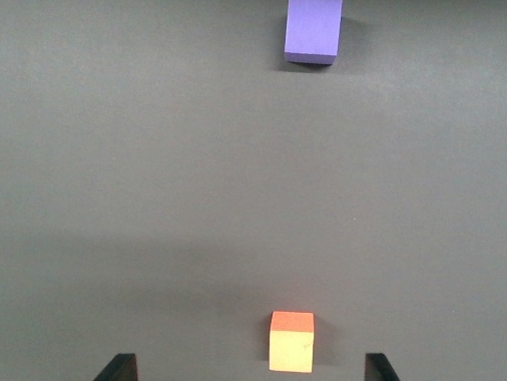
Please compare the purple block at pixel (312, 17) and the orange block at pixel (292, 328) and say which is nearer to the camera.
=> purple block
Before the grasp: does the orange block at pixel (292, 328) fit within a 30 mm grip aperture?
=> Nope
